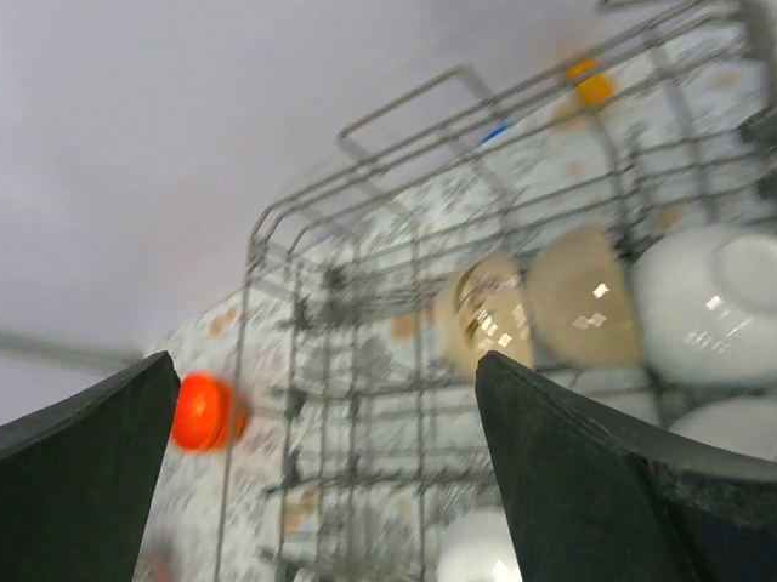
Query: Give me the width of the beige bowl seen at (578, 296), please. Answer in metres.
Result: It measures about 0.067 metres.
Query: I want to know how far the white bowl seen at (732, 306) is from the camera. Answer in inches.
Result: 12.2 inches from the camera.
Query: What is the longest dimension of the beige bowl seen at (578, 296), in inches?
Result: It's 3.9 inches long.
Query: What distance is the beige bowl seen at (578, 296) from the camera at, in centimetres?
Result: About 37.1 centimetres.
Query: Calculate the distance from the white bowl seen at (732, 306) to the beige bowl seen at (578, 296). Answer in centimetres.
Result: Roughly 8.9 centimetres in a straight line.
